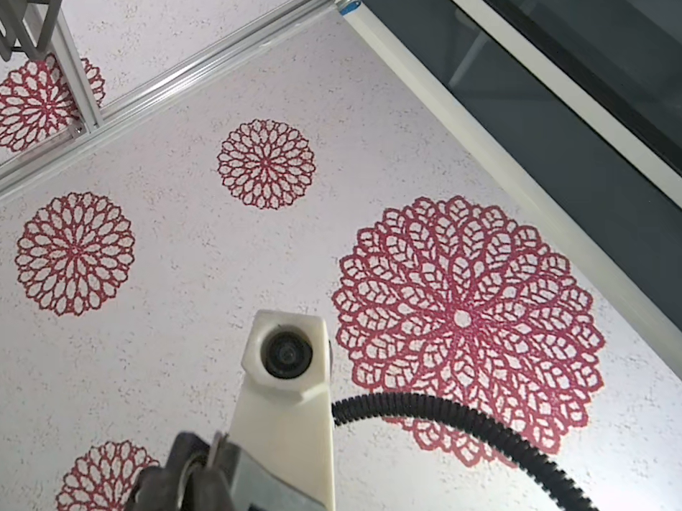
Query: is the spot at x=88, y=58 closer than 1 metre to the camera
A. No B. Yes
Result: B
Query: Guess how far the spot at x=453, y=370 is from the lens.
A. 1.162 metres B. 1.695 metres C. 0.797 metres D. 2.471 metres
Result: C
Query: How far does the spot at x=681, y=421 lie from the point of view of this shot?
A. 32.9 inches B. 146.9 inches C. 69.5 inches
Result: A
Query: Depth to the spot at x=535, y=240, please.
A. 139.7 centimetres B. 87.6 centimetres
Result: B
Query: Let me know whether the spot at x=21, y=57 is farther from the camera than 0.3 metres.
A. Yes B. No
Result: A
